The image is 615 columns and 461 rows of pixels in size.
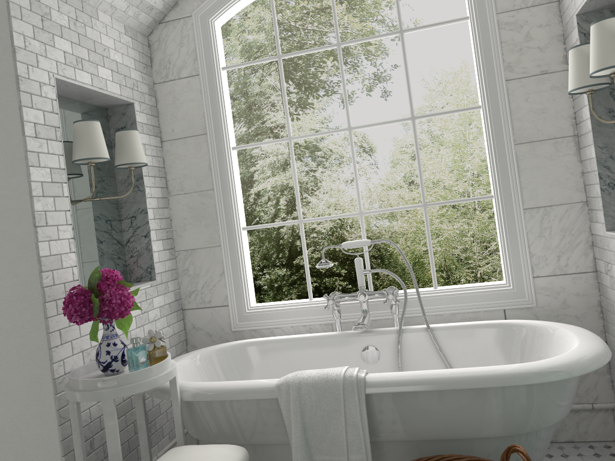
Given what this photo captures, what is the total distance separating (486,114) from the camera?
119 inches

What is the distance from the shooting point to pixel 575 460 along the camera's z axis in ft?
9.03

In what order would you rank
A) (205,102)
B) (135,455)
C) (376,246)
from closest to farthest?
(135,455)
(205,102)
(376,246)

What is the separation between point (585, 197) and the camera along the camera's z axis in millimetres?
2907

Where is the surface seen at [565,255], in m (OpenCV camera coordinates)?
(1.42, 0.26, 2.94)

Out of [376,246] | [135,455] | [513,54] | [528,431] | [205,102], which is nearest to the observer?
[528,431]

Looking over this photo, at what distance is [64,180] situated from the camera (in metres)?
2.54

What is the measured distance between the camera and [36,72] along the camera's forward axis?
8.05ft

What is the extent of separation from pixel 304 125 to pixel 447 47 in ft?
8.09

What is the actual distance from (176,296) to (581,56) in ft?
8.69

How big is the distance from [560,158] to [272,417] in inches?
80.6

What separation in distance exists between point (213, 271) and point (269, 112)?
5584 millimetres

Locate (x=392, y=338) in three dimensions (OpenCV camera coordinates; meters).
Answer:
(0.46, 0.71, 2.88)

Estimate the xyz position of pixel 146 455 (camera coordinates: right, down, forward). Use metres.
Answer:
(-0.74, 1.14, 2.45)

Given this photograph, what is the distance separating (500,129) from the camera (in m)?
3.00

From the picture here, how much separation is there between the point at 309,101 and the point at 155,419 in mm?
6251

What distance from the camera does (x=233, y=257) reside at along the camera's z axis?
134 inches

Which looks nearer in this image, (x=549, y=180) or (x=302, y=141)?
(x=549, y=180)

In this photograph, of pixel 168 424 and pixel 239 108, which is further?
pixel 239 108

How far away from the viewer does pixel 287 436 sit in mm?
2263

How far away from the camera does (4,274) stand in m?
2.37

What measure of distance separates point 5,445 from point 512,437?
7.16 feet
